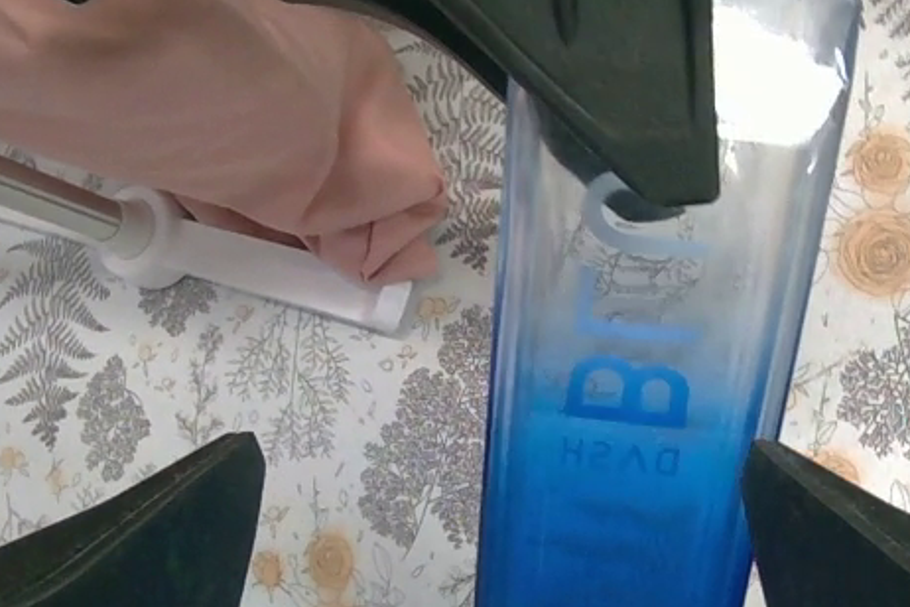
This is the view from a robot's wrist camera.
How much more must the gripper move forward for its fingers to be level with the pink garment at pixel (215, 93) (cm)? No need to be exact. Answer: 18 centimeters
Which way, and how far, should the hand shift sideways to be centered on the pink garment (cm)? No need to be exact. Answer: left 10 centimeters
